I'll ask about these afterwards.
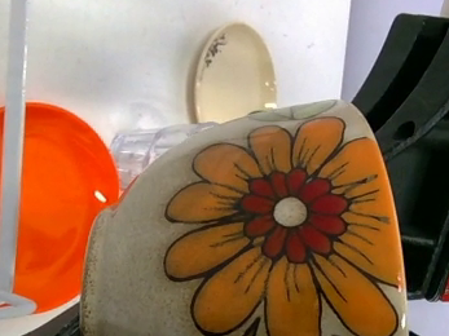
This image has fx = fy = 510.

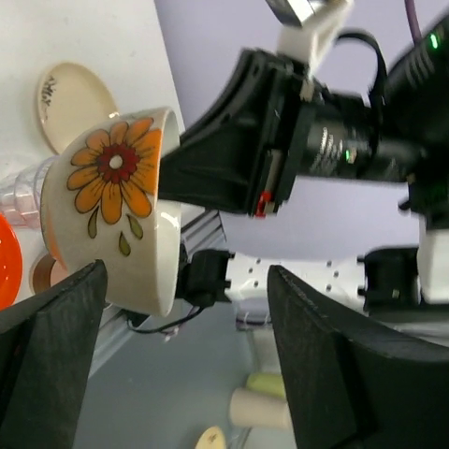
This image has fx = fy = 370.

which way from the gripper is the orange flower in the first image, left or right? right
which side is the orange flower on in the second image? left
